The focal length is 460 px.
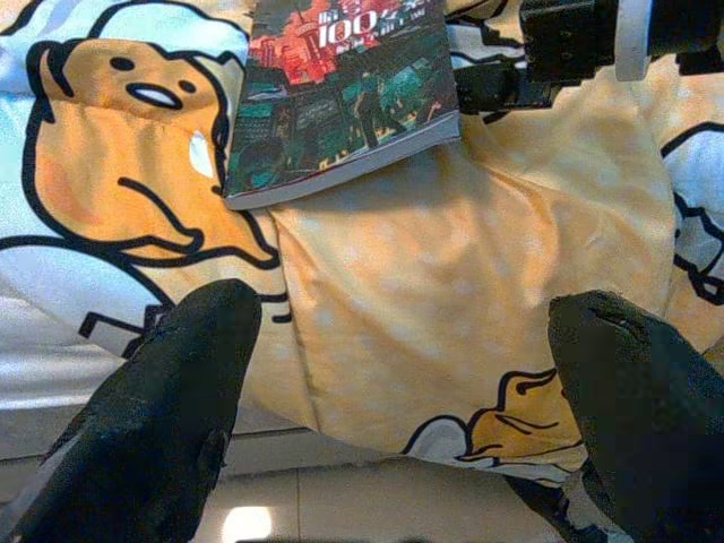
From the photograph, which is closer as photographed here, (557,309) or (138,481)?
(138,481)

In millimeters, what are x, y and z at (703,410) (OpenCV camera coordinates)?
(44, 18, 61)

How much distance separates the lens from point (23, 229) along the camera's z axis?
9.68 inches

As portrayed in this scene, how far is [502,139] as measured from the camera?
0.929 ft

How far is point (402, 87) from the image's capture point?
0.258 metres

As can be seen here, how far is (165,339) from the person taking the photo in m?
0.073

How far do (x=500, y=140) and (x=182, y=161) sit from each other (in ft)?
0.627

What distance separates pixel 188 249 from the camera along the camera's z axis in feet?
0.863

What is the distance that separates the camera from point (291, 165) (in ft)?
0.859

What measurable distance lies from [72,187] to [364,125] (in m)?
0.165

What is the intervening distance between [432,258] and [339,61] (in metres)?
0.142

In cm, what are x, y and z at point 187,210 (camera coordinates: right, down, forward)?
(-10.2, -3.6, 26.7)

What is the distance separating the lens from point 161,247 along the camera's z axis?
261 mm

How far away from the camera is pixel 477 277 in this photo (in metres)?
0.269

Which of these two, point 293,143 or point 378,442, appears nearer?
point 293,143

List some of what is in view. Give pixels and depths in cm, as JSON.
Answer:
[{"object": "book", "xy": [338, 102], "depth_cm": 27.7}]

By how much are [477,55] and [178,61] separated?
194mm

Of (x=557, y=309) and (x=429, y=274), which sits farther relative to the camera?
(x=429, y=274)
